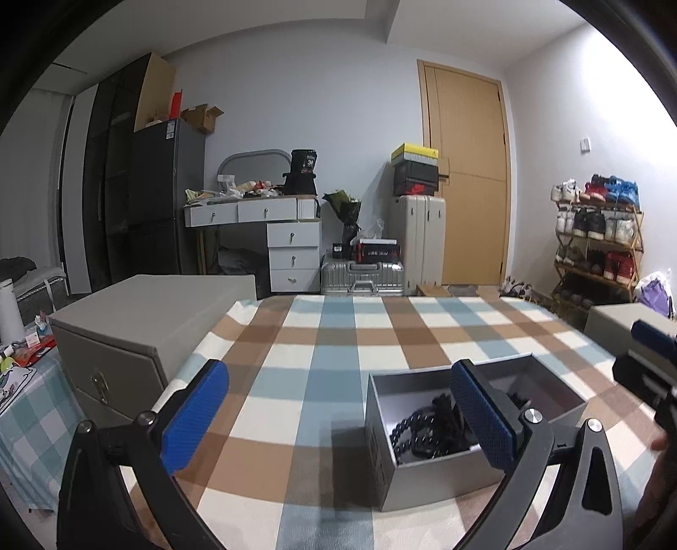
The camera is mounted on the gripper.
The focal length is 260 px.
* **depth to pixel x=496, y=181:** 194.7 cm
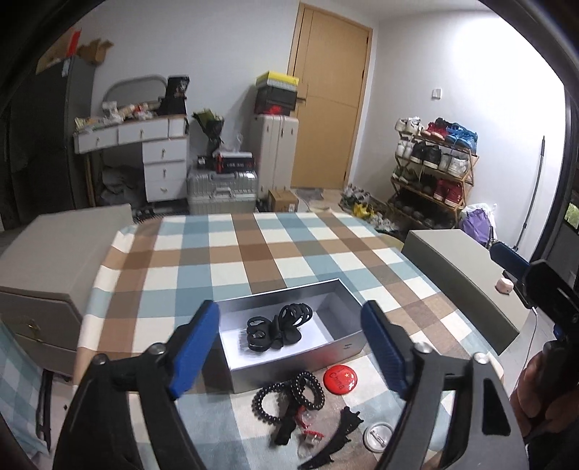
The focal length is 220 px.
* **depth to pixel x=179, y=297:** 32.2 cm
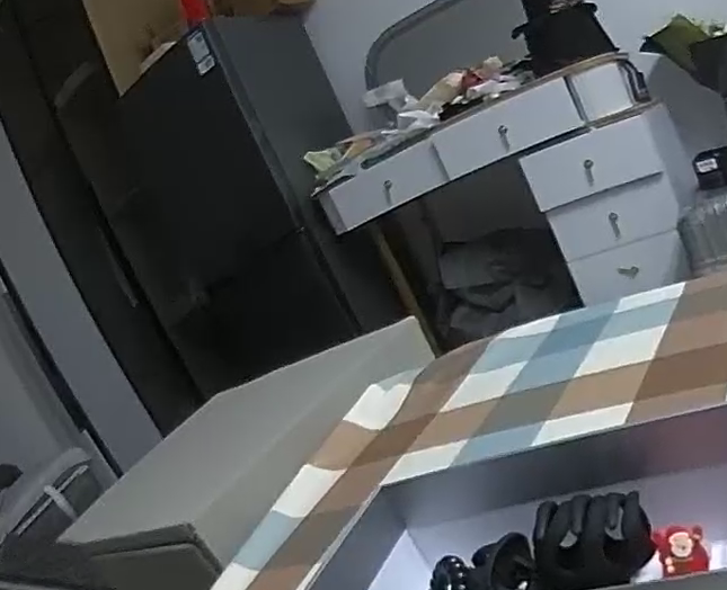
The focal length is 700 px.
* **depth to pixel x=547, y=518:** 24.0 cm
